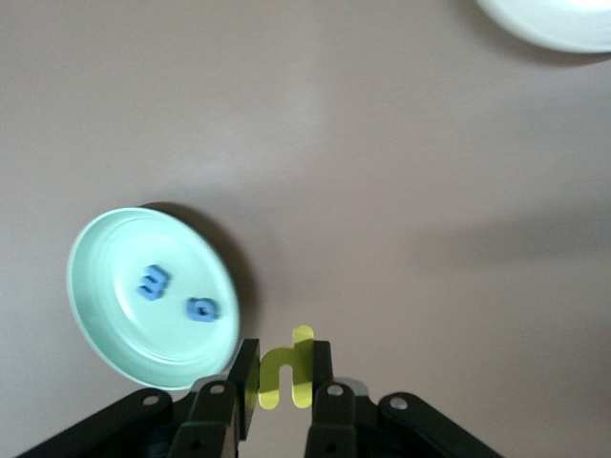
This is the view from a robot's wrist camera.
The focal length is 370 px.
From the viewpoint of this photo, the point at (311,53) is 30.3 centimeters away.
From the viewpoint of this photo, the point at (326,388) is 11.8 centimeters away.
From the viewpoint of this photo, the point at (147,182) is 37.1 centimeters away.
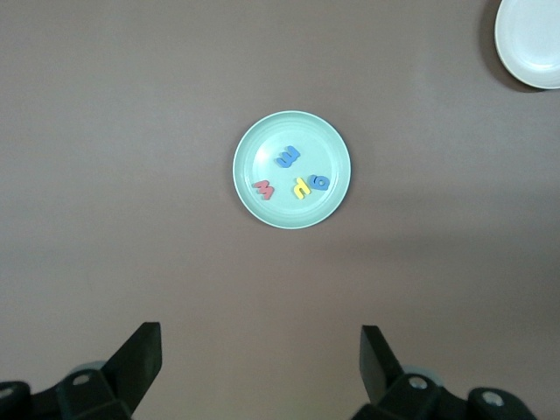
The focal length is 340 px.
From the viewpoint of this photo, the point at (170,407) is 67.5 centimeters away.
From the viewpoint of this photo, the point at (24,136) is 59.7 centimeters away.
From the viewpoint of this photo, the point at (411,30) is 56.4 centimeters away.
